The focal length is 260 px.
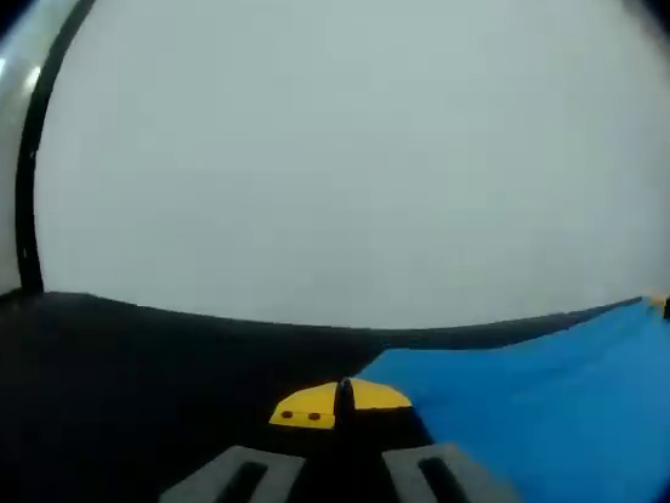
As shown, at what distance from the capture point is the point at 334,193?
0.223 meters

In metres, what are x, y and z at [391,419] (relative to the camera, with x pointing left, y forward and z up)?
(-0.019, 0.073, -0.057)

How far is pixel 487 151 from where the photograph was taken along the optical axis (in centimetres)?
21.2

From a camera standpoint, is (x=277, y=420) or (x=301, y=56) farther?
(x=301, y=56)

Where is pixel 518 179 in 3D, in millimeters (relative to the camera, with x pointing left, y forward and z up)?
(-195, 215, 81)

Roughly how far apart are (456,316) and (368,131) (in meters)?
0.201

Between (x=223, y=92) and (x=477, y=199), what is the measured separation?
27.2 centimetres

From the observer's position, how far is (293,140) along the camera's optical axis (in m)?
0.214

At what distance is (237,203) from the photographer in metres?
0.225

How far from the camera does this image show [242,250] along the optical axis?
0.232 m

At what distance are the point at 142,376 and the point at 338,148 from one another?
23.7cm

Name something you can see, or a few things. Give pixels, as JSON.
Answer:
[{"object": "black worktop", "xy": [113, 377]}, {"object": "bright blue fabric cloth", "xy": [550, 419]}]

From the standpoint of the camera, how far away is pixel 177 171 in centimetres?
21.9

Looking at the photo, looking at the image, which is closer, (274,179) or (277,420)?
(277,420)

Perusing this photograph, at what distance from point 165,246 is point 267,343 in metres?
0.155

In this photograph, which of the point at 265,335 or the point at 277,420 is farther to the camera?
the point at 265,335

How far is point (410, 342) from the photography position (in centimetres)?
21.3

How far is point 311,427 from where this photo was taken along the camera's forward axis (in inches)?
2.80
